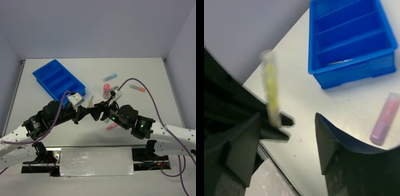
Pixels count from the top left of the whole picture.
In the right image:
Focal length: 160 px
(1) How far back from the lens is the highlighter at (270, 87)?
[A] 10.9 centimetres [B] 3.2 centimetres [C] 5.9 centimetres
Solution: A
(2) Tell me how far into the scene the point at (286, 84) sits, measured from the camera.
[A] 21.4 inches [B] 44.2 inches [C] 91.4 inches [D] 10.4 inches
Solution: A
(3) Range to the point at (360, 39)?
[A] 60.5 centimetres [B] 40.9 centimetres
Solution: B
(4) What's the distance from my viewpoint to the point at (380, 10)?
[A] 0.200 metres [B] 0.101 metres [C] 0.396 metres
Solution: C
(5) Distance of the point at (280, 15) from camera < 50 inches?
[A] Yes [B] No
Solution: A
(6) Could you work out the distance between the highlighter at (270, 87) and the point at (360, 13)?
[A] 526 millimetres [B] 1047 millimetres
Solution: A
